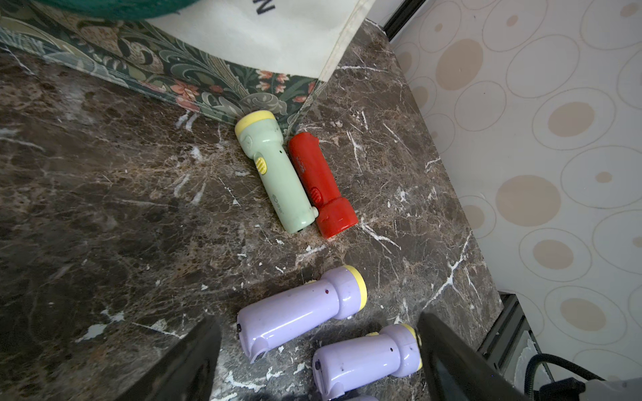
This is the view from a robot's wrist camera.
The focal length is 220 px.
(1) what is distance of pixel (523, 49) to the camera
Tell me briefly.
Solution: Looking through the camera, pixel (523, 49) is about 46.2 centimeters away.
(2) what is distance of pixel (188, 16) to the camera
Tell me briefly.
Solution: Looking through the camera, pixel (188, 16) is about 14.6 centimeters away.
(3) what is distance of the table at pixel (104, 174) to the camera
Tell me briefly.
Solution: Looking through the camera, the table at pixel (104, 174) is about 17.8 centimeters away.
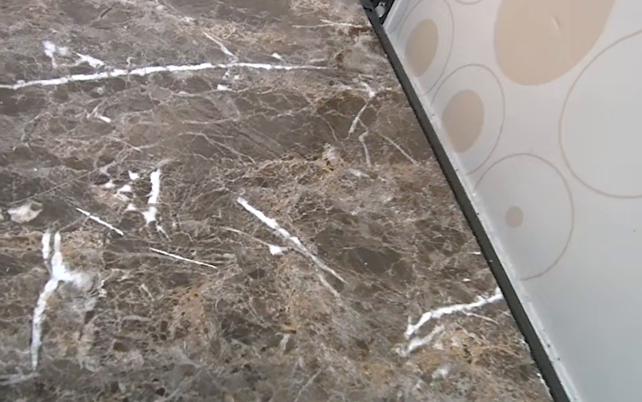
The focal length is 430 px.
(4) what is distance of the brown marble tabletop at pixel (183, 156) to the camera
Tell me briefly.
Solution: Looking through the camera, the brown marble tabletop at pixel (183, 156) is about 27.9 centimeters away.
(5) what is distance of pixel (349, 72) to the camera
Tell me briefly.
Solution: Looking through the camera, pixel (349, 72) is about 40.7 centimeters away.
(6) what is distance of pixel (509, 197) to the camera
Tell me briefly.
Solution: Looking through the camera, pixel (509, 197) is about 40.8 centimeters away.
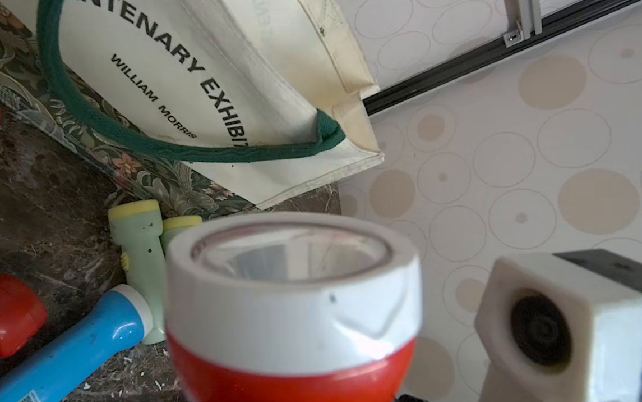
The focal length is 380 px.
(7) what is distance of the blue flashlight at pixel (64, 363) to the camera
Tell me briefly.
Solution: Looking through the camera, the blue flashlight at pixel (64, 363) is about 24.9 centimeters away.
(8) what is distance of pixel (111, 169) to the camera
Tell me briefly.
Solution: Looking through the camera, pixel (111, 169) is about 34.8 centimeters away.
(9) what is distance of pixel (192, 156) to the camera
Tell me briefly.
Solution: Looking through the camera, pixel (192, 156) is about 26.9 centimeters away.
